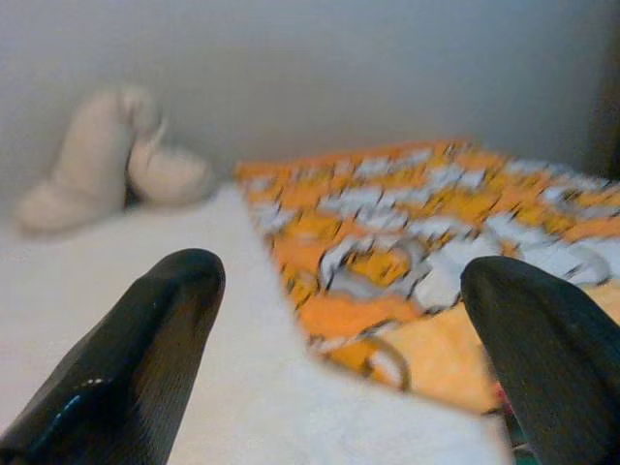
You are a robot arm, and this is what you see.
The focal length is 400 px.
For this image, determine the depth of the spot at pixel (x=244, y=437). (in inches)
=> approx. 15.1 inches
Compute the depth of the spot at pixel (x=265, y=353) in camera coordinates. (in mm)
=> approx. 487 millimeters
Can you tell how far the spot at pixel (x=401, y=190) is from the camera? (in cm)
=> approx. 89.8 centimeters
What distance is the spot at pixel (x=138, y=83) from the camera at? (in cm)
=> approx. 99.5 centimeters
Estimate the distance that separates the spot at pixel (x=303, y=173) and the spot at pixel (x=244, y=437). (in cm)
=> approx. 78.2 centimeters
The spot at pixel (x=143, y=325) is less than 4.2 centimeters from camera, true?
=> no
